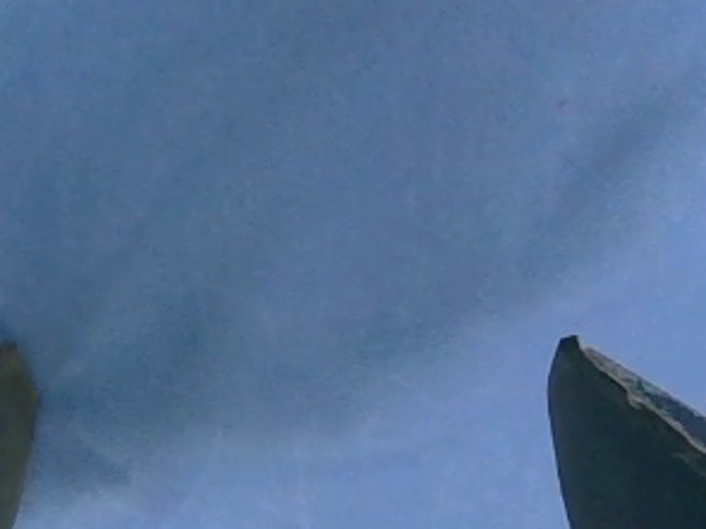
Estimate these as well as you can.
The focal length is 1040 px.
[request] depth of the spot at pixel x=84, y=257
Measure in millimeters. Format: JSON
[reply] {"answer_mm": 141}
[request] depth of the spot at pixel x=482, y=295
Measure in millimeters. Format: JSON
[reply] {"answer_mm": 180}
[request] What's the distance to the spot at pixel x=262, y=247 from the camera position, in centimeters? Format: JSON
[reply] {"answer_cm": 15.4}
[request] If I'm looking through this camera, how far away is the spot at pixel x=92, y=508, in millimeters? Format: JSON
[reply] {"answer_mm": 165}
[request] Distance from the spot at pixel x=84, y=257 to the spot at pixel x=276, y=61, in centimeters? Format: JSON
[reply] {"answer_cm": 3.8}
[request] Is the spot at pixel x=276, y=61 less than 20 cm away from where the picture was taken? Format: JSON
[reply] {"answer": true}
